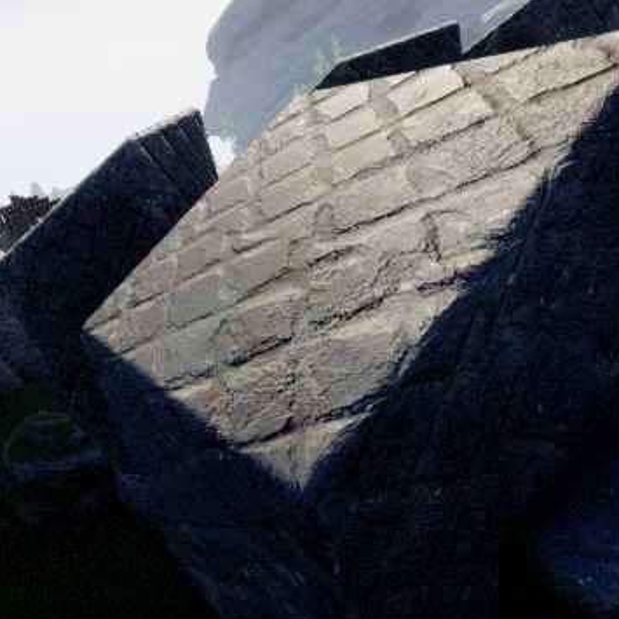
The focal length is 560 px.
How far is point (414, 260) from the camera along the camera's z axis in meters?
1.25

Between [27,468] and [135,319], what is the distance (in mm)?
30402

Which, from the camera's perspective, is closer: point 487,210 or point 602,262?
point 487,210

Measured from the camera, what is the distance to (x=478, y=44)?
6.30 m

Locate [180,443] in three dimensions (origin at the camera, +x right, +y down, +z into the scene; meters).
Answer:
(-0.34, 0.35, 1.41)

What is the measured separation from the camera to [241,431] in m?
1.15

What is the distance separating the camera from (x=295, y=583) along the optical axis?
113 cm

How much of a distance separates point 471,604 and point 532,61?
4.43 feet

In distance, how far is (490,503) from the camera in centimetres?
133

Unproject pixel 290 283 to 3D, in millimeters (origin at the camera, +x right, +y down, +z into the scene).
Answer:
(-58, -65, 1440)

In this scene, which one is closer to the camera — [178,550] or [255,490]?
[255,490]

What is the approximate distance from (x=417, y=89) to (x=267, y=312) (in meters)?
0.89

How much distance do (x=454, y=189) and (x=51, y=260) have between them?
107 inches

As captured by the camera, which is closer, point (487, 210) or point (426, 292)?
point (426, 292)

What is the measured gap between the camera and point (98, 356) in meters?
1.82

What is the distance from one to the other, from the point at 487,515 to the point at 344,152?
109 cm

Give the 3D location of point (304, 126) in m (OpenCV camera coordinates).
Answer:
(-0.04, -0.67, 2.09)

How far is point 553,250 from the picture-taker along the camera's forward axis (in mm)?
1263

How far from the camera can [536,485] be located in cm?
144

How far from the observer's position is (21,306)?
3.44 metres

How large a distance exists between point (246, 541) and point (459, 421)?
1.85ft

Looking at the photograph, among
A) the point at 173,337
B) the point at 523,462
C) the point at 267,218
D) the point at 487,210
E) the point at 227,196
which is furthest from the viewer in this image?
the point at 227,196

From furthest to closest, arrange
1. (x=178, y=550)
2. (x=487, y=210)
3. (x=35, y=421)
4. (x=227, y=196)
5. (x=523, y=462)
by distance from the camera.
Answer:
(x=35, y=421) > (x=178, y=550) > (x=227, y=196) > (x=523, y=462) > (x=487, y=210)
